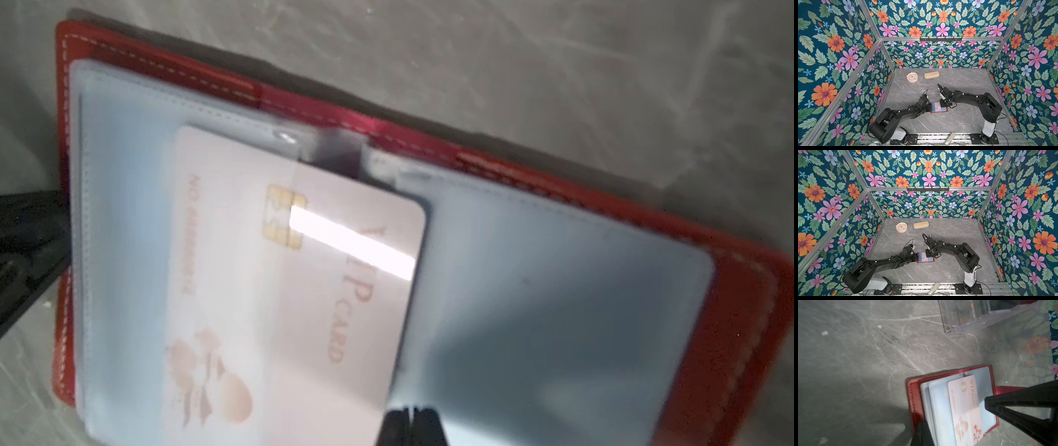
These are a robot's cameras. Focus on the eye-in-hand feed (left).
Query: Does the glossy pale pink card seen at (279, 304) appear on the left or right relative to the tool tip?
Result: left
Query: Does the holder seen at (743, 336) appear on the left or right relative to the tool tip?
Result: right
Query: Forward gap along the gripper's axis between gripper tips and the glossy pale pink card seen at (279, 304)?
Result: That'd be 2.2 cm.
